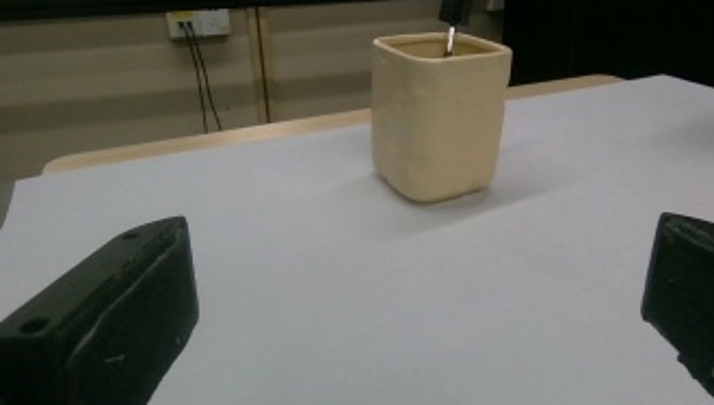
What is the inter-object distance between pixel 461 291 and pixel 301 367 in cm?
10.1

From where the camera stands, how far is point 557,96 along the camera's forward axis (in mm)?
586

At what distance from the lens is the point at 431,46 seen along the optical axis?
369mm

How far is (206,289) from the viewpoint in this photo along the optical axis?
0.275m

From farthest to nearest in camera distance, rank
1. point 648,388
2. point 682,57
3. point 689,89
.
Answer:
1. point 682,57
2. point 689,89
3. point 648,388

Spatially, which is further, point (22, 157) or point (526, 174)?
point (22, 157)

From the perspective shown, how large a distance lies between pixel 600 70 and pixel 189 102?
1264 millimetres

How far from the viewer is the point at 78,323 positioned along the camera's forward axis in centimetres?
5.9

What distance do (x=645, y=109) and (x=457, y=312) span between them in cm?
43.9

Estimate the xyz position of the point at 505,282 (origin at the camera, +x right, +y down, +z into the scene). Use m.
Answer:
(0.088, 0.047, 0.274)

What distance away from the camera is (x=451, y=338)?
23.8cm

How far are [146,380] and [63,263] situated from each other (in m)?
0.273

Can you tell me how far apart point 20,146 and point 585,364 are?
59.29 inches

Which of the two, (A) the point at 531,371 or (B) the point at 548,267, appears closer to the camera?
(A) the point at 531,371

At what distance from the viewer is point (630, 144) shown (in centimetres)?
45.2

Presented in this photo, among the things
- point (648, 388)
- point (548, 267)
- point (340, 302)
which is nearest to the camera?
point (648, 388)

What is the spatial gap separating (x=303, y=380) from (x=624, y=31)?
1435mm

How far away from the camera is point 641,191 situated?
36.8 cm

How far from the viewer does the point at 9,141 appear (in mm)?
1287

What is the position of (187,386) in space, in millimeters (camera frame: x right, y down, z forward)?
(-77, 84, 216)

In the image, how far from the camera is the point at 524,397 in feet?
0.678

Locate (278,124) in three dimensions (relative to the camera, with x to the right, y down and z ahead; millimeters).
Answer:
(-93, -92, 561)

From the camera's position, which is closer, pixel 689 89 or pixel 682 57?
pixel 689 89
